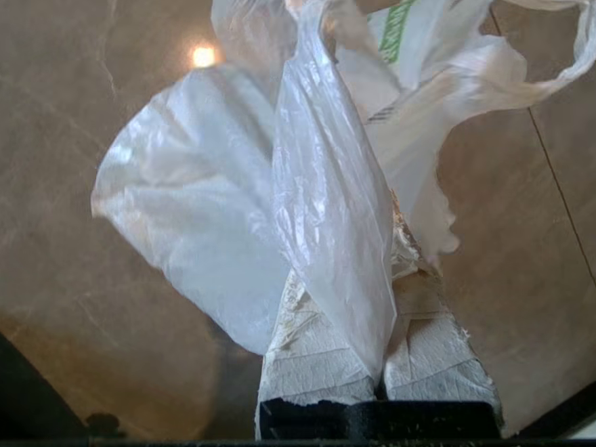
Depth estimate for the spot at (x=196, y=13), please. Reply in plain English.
The distance between the lens and the spot at (x=196, y=13) is 43.7 centimeters.
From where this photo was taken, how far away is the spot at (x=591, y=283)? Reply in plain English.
The camera sees the spot at (x=591, y=283) at a depth of 61.5 centimeters.
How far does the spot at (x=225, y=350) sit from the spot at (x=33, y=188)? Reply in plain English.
The Euclidean distance from the spot at (x=33, y=188) to the spot at (x=225, y=350) measures 27.3 centimeters.
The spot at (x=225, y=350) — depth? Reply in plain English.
The spot at (x=225, y=350) sits 53.3 centimeters from the camera.
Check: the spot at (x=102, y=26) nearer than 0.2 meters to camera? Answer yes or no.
no
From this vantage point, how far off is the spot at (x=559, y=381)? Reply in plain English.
The spot at (x=559, y=381) is at a depth of 65.2 centimeters.
